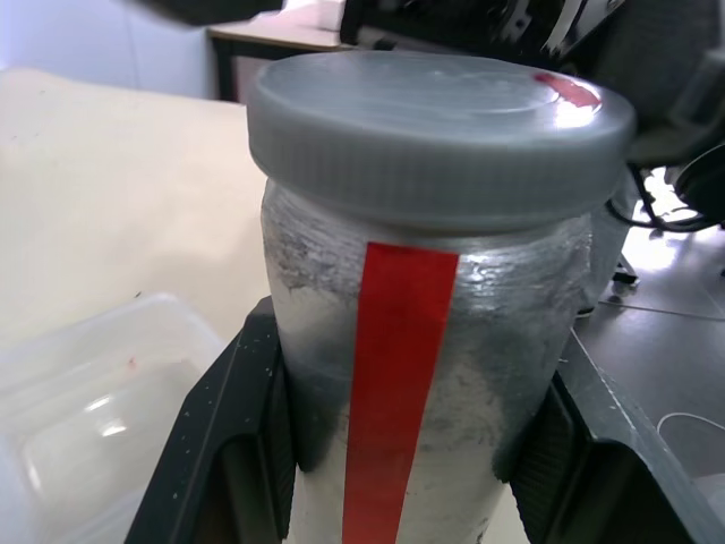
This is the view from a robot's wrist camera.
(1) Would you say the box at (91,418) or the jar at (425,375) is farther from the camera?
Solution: the box
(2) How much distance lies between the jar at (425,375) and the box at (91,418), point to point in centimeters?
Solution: 22.5 centimetres
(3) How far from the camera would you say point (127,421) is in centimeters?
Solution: 22.2 centimetres
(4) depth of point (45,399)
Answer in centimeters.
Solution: 22.5 centimetres
